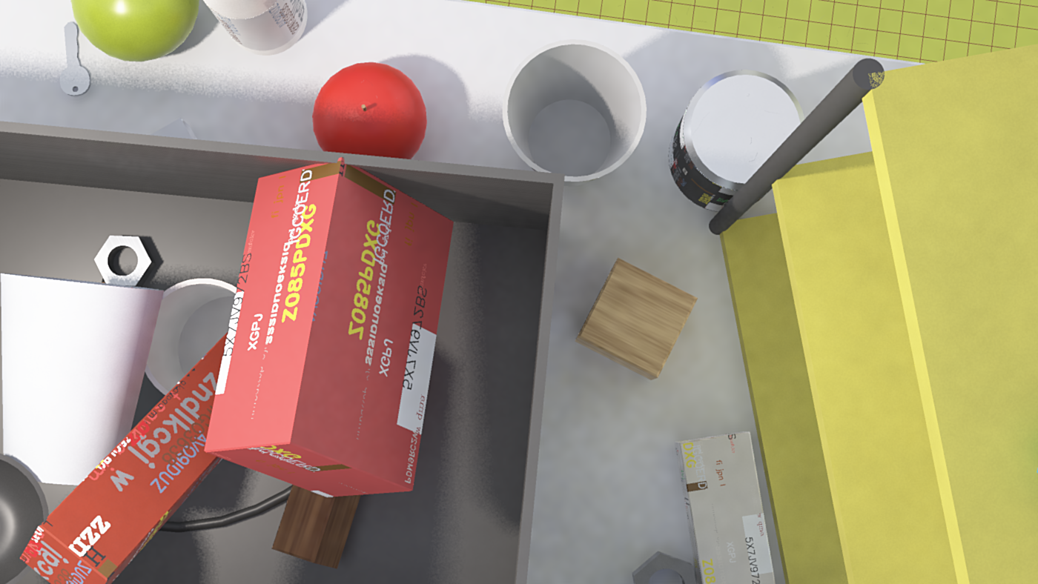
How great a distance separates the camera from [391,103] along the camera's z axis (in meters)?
1.046

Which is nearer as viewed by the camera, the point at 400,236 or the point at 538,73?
the point at 400,236

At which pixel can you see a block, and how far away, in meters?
[636,319], 1.044 meters

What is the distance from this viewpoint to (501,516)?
1.088 metres

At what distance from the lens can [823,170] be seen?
33.69 inches

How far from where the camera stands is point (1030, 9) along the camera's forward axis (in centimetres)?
201.0

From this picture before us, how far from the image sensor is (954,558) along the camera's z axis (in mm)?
625

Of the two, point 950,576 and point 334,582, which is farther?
point 334,582

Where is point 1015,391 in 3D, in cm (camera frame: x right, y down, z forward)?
(18.3, 3.7, 61.5)

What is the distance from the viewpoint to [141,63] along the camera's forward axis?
1.115 metres

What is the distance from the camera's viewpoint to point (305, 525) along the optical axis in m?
1.043

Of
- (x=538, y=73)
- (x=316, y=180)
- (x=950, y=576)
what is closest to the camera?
(x=950, y=576)

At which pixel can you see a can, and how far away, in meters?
[730,134], 0.999 meters

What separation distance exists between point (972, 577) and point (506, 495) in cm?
51.1

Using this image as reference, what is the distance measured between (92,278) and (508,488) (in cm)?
30.8

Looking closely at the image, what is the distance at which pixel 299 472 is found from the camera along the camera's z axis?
88.7 cm

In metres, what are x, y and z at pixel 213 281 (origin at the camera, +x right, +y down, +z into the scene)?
(-0.182, -0.006, 0.995)

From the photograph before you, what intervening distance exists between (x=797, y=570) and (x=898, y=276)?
1.556ft

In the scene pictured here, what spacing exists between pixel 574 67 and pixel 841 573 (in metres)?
0.366
